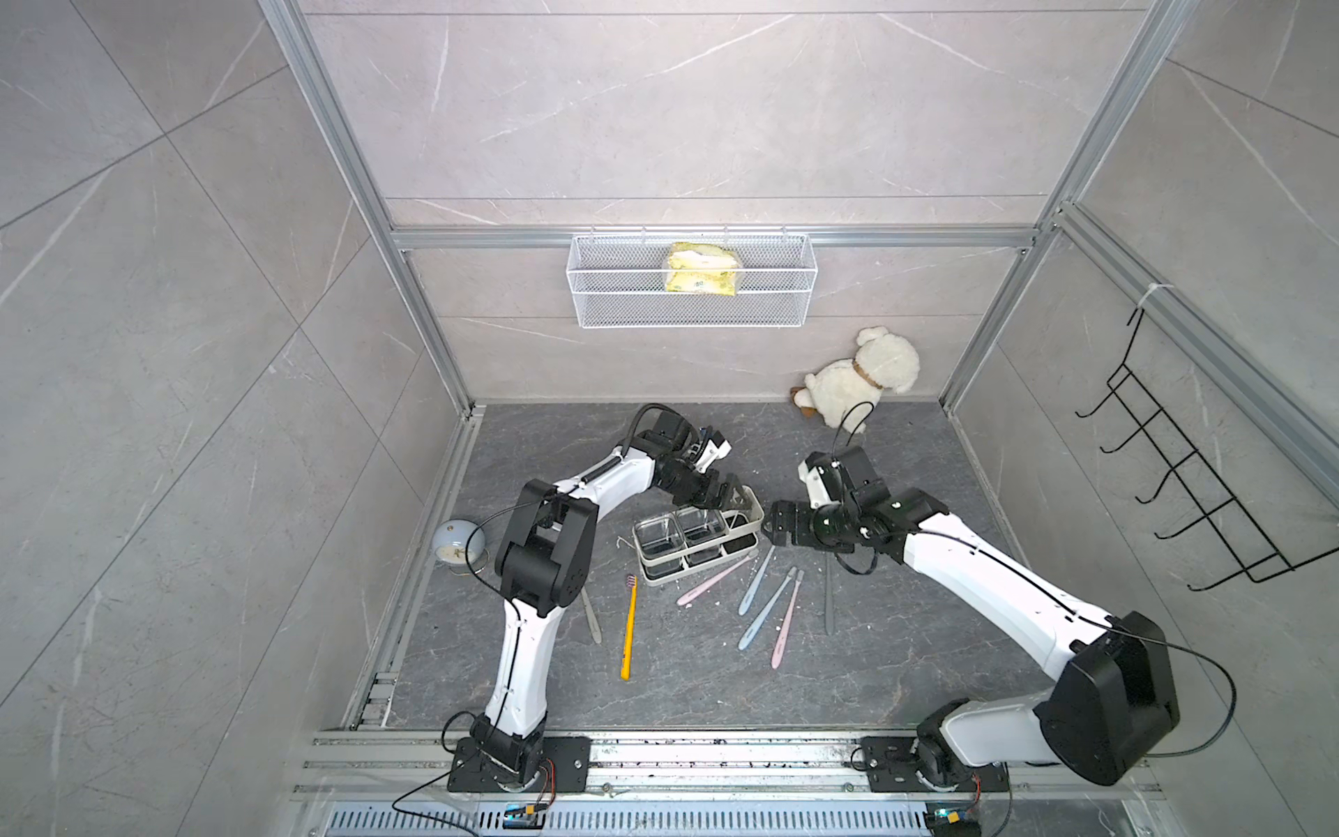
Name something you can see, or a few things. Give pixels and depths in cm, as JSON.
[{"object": "pink toothbrush", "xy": [782, 632], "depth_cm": 87.6}, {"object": "yellow packet in basket", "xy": [698, 268], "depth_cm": 89.1}, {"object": "aluminium base rail", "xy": [355, 785], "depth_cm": 74.2}, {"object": "grey-green toothbrush", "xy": [591, 614], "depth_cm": 89.4}, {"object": "yellow toothbrush pink bristles", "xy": [625, 672], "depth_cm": 83.2}]
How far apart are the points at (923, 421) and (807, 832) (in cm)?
86.5
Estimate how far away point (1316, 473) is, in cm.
52.6
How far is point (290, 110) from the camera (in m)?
0.726
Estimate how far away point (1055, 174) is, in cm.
86.8
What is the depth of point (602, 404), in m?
1.236
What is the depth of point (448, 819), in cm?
71.3
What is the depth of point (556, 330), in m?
1.114
